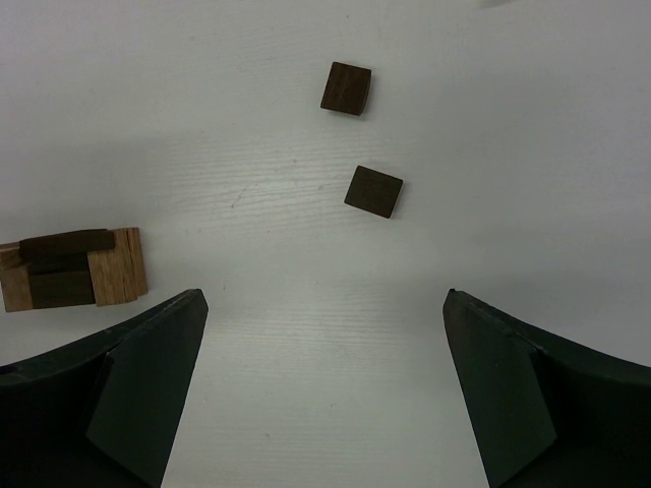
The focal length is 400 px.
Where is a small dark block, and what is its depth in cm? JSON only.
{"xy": [373, 190], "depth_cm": 28.9}
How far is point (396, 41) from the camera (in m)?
0.296
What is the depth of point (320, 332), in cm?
32.1
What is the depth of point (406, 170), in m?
0.301
